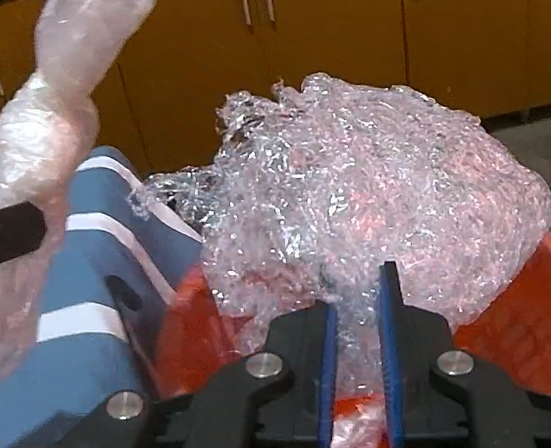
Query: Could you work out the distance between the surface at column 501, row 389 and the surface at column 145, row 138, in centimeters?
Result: 121.2
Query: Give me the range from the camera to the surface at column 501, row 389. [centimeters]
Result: 7.0
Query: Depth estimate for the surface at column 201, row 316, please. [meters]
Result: 0.314
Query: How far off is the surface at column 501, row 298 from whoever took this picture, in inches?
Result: 13.3
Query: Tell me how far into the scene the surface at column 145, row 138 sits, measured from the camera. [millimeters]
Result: 1188
